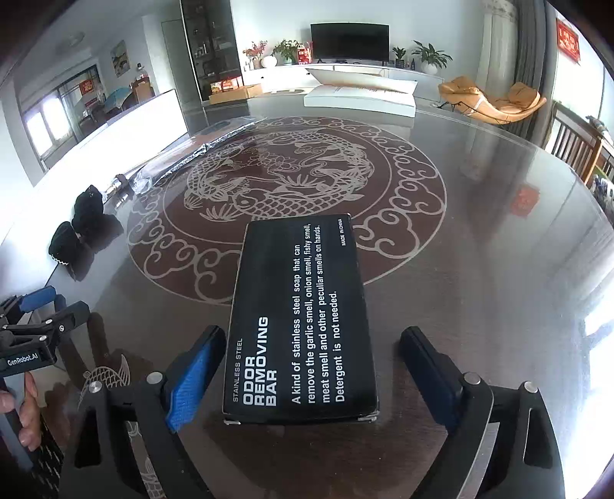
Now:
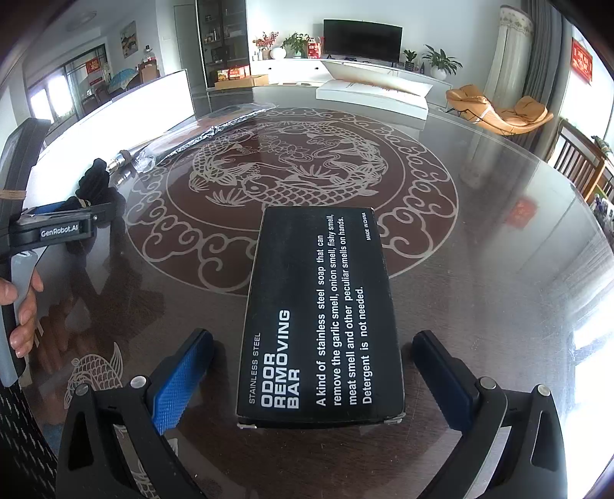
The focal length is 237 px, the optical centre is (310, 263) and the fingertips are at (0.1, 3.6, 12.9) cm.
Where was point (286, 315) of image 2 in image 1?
[264, 321]
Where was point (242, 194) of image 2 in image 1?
[233, 209]
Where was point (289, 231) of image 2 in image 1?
[268, 243]
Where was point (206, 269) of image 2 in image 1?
[202, 282]
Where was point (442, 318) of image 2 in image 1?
[430, 314]
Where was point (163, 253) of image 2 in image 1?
[162, 270]
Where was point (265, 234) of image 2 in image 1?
[247, 247]
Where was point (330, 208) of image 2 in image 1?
[307, 218]
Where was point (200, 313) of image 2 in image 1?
[198, 323]
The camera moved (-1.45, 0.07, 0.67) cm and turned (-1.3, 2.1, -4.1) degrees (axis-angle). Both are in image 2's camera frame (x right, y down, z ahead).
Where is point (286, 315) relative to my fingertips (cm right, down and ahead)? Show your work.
In image 1: (264, 321)
Lens distortion: small
Without the rotation = (264, 321) rotated by (1.3, -2.1, 4.1) degrees = (251, 312)
Parallax in x = 251 - 286 = -35 px
Pixels from centre = 251 - 310 = -59 px
Depth = (focal length * move right - pixels from centre * move ahead) / parallax = (237 * (-1.45) - (-59) * 0.67) / (-35) = (-343.65 - (-39.53)) / (-35) = -304.12 / (-35) = 8.7 cm
Right of the camera = (x - centre x) * depth / focal length = (286 - 310) * 8.7 / 237 = -0.9 cm
Down from the camera = (y - centre y) * depth / focal length = (315 - 263) * 8.7 / 237 = 1.9 cm
From the fingertips = (right, down, depth) - fingertips = (-0.9, 1.9, 8.7) - (0.1, 3.6, 12.9) = (-1.0, -1.7, -4.2) cm
Between the fingers? no
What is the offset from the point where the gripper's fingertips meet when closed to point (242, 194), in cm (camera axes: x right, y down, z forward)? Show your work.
In image 1: (233, 209)
Lens distortion: small
Without the rotation = (233, 209) rotated by (1.3, -2.1, 4.1) degrees = (227, 197)
Parallax in x = 227 - 242 = -15 px
Pixels from centre = 227 - 310 = -83 px
Depth = (focal length * move right - pixels from centre * move ahead) / parallax = (237 * (-1.45) - (-83) * 0.67) / (-15) = (-343.65 - (-55.61)) / (-15) = -288.04 / (-15) = 19.2 cm
Right of the camera ≈ -5.9 cm
Down from the camera ≈ -5.9 cm
From the fingertips = (right, down, depth) - fingertips = (-5.9, -5.9, 19.2) - (0.1, 3.6, 12.9) = (-6.0, -9.5, 6.3) cm
Between the fingers? no
